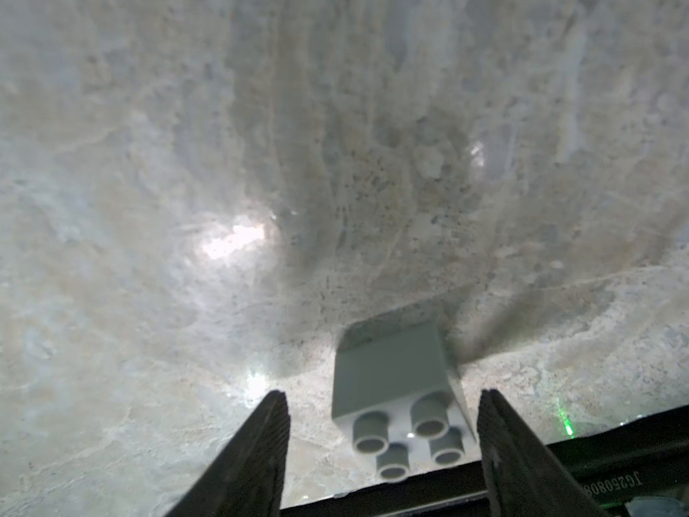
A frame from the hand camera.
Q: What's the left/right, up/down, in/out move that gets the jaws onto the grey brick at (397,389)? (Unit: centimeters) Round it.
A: right 0 cm, up 2 cm and back 1 cm
